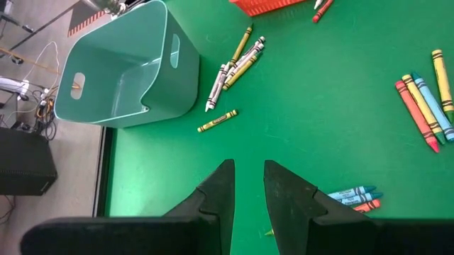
Is it untrue that the orange crayon at column 415, row 112 is not right of the yellowish crayon at column 232, row 113?
Yes
With the photo rotated by two full turns, is the yellowish crayon at column 232, row 113 to the right or left of the orange crayon at column 415, row 112?
Left
